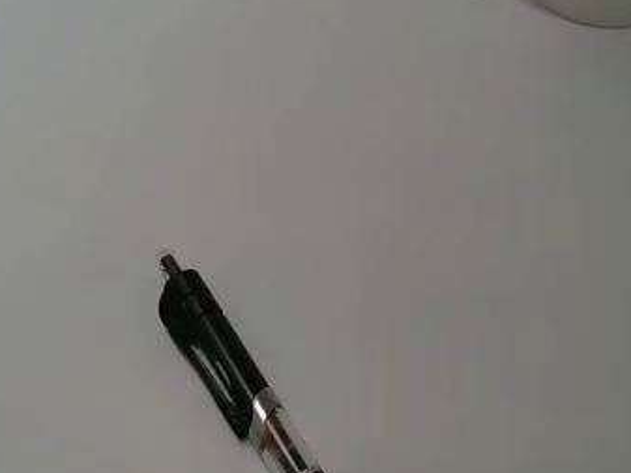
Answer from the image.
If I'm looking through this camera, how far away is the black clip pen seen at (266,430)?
Roughly 0.189 meters
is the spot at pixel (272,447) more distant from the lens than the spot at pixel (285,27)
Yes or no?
No
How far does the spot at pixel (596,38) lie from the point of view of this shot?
Roughly 0.268 meters
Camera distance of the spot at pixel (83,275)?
Roughly 0.220 meters
